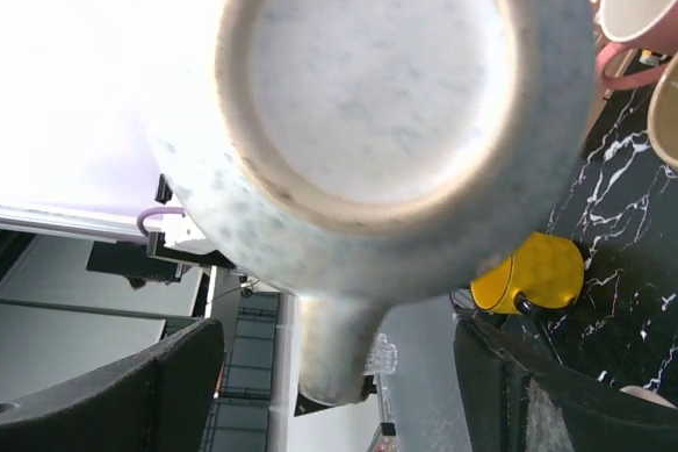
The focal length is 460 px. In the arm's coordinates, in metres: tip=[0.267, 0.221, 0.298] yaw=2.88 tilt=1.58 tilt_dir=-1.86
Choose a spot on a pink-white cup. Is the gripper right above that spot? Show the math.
Pink-white cup: at (656, 21)
Spot straight below the gripper: right of the image
Error right in the image ~ 0.069 m (measured parallel to the ground, though from here the point appears left of the landing spot)
Error up in the image ~ 0.198 m
Image right, in the arm's axes = (cos(yaw), sin(yaw)) = (cos(2.88), sin(2.88)) = (-0.966, 0.259)
Image up, in the arm's axes = (-sin(yaw), cos(yaw)) = (-0.259, -0.966)
Move = error right * image right + error up * image up = 0.069 * (-0.966, 0.259) + 0.198 * (-0.259, -0.966) = (-0.118, -0.173) m
Target = tip + move = (0.267, 0.221) + (-0.118, -0.173) = (0.149, 0.048) m
Distance to move = sqrt((-0.118)**2 + (-0.173)**2) = 0.209 m
Lined up (within 0.02 m)? 0.209 >= 0.02, so no
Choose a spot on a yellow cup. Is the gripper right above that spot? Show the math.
Yellow cup: at (545, 271)
Spot straight below the gripper: right of the image
Error right in the image ~ -0.141 m
Error up in the image ~ 0.193 m
Image right, in the arm's axes = (cos(yaw), sin(yaw)) = (cos(2.88), sin(2.88)) = (-0.966, 0.259)
Image up, in the arm's axes = (-sin(yaw), cos(yaw)) = (-0.259, -0.966)
Move = error right * image right + error up * image up = -0.141 * (-0.966, 0.259) + 0.193 * (-0.259, -0.966) = (0.086, -0.223) m
Target = tip + move = (0.267, 0.221) + (0.086, -0.223) = (0.353, -0.002) m
Distance to move = sqrt(0.086**2 + (-0.223)**2) = 0.239 m
Lined up (within 0.02 m)? 0.239 >= 0.02, so no
